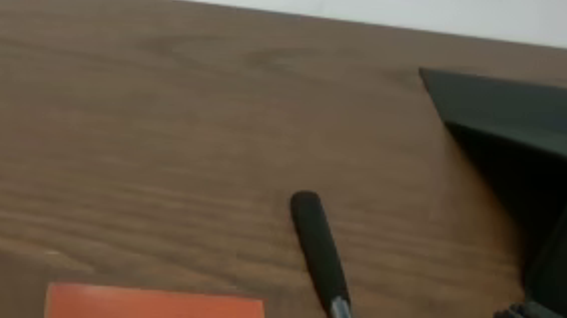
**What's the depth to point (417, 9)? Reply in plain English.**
Looking through the camera, point (417, 9) is about 62.1 centimetres away.

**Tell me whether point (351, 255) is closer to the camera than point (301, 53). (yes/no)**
Yes.

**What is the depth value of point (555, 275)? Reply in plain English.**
The camera sees point (555, 275) at a depth of 34.3 centimetres.

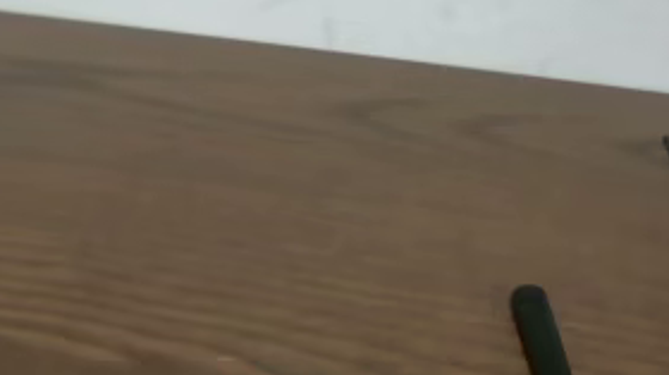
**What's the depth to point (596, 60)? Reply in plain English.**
Looking through the camera, point (596, 60) is about 59.2 centimetres away.

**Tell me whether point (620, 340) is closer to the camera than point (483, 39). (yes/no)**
Yes.

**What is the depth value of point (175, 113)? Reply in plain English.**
The camera sees point (175, 113) at a depth of 51.7 centimetres.

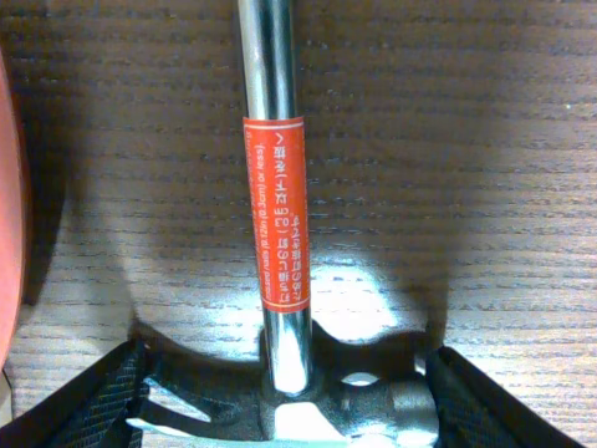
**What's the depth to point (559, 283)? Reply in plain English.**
Looking through the camera, point (559, 283) is about 9.2 centimetres away.

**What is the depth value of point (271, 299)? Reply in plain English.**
The camera sees point (271, 299) at a depth of 7.7 centimetres.

